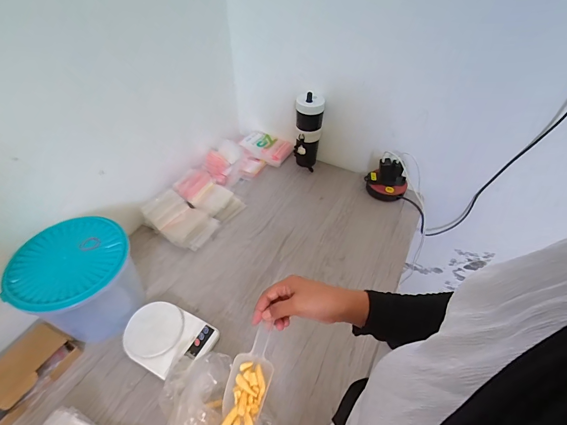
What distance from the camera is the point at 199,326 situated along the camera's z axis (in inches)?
26.97

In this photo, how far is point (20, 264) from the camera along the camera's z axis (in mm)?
582

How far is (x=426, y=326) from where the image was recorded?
45.8 centimetres

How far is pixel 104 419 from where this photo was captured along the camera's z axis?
58.0cm

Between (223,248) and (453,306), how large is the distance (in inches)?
24.57

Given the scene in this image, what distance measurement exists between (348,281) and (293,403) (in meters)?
0.311

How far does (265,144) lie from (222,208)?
0.330m

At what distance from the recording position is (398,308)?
0.462m

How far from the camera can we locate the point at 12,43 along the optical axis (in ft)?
2.716

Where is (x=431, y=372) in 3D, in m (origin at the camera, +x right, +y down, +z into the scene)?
(0.125, 0.135, 0.268)

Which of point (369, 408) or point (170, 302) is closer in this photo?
point (369, 408)

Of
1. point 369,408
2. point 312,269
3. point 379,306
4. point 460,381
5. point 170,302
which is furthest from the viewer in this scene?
point 312,269

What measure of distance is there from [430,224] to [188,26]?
37.98 inches

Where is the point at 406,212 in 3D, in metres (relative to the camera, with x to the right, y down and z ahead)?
(0.381, 0.001, 0.988)

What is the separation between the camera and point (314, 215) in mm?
942

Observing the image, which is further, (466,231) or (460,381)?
(466,231)

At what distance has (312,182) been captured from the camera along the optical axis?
1.033m

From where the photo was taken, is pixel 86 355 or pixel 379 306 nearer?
pixel 379 306

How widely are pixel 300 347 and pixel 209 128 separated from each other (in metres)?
0.741

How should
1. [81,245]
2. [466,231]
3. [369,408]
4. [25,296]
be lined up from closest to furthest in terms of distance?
[369,408] < [25,296] < [81,245] < [466,231]

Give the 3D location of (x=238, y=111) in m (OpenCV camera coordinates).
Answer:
(-0.149, -0.337, 1.059)

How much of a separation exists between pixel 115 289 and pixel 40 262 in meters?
0.137

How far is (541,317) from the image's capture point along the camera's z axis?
0.233 metres
